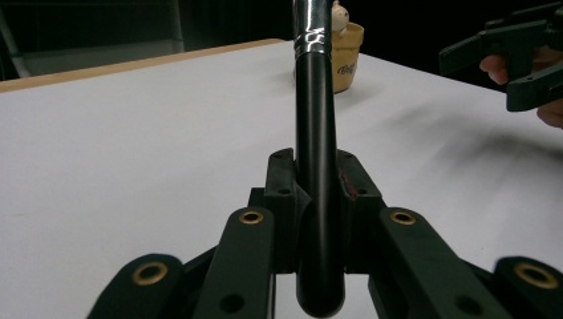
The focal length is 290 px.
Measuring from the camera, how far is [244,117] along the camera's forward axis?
308mm

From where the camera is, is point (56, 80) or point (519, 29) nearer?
point (519, 29)

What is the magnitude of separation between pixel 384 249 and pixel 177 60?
500mm

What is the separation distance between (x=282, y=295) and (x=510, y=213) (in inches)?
7.65

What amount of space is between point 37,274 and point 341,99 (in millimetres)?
333

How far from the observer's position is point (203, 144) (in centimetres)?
26.0

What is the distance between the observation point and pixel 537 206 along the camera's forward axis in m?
0.23

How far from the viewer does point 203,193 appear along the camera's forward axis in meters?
0.21

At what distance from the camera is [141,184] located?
0.692 feet

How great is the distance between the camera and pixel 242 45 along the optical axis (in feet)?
1.97

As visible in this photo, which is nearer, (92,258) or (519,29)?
(92,258)

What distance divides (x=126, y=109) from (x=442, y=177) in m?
0.32

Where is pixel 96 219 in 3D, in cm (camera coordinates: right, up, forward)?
(-11.7, -3.8, 18.0)

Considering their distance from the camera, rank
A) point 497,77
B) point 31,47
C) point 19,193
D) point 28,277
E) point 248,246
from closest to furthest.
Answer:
point 248,246, point 28,277, point 19,193, point 497,77, point 31,47

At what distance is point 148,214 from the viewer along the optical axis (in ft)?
0.61

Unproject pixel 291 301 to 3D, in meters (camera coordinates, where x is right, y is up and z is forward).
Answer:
(0.005, -0.073, 0.149)

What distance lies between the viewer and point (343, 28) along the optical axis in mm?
327

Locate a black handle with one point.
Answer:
[316, 133]
